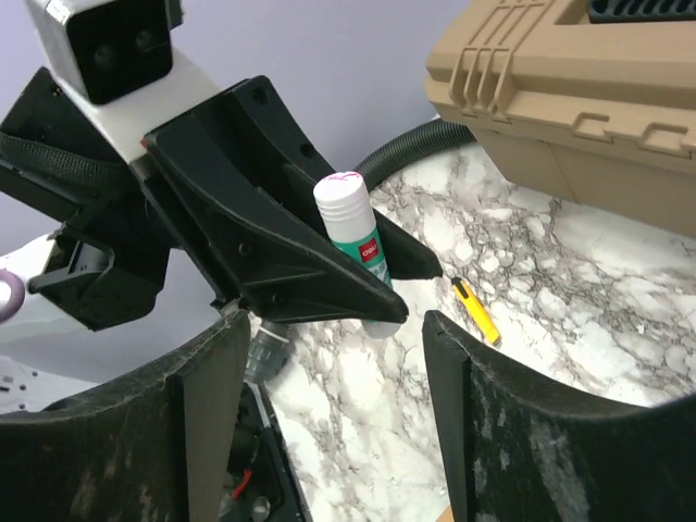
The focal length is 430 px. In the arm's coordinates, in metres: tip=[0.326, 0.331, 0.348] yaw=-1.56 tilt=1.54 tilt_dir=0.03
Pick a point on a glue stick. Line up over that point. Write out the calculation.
Glue stick: pixel (342, 196)
Going straight down, the gripper lands at: (571, 480)
Gap right in the image ≈ 0.013 m, ignoring height (the point only appears left of the landing spot because of the viewpoint)
Gap up in the image ≈ 0.043 m
Image right, in the arm's axes = (cos(yaw), sin(yaw)) = (cos(-1.56), sin(-1.56)) = (0.011, -1.000)
Image up, in the arm's axes = (-sin(yaw), cos(yaw)) = (1.000, 0.011)
Move = gap right * image right + gap up * image up = 0.013 * (0.011, -1.000) + 0.043 * (1.000, 0.011) = (0.043, -0.013) m
Target = tip + move = (0.326, 0.331) + (0.043, -0.013) = (0.369, 0.318) m
Length of the move = sqrt(0.043^2 + (-0.013)^2) = 0.045 m
Lined up already (within 0.02 m)? 0.045 >= 0.02, so no
